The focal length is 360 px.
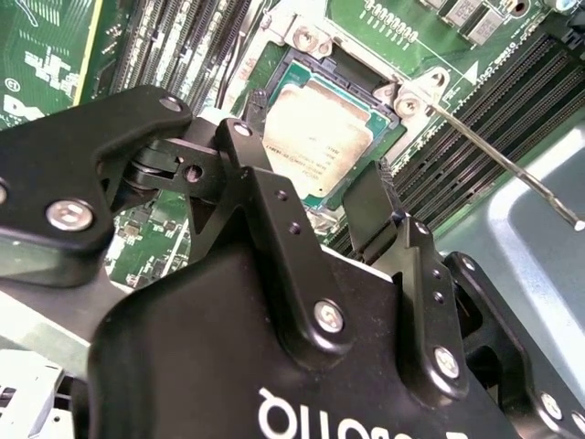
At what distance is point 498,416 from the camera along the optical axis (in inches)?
3.19

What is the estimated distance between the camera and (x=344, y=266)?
92 mm

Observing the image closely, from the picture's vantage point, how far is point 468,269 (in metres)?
0.121

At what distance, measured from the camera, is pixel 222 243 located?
100 millimetres

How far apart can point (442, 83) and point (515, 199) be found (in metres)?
0.068

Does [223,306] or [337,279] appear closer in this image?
[223,306]

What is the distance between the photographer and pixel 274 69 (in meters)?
0.132

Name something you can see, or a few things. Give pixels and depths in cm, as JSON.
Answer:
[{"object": "thin metal locking lever", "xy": [494, 155], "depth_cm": 10.9}, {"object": "cpu", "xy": [315, 137], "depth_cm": 14.4}]

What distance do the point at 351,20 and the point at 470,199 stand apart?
0.327 feet

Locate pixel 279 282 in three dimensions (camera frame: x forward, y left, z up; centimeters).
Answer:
(7.1, 0.2, -1.2)

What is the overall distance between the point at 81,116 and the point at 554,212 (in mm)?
170

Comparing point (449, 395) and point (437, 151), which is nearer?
point (449, 395)

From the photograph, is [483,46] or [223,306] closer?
[223,306]

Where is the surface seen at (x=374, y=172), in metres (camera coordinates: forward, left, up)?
(0.149, -0.034, 0.019)

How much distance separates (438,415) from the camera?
0.071 metres

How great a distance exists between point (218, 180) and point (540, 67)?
0.123 m

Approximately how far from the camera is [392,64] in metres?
0.131

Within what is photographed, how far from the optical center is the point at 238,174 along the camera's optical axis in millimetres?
98
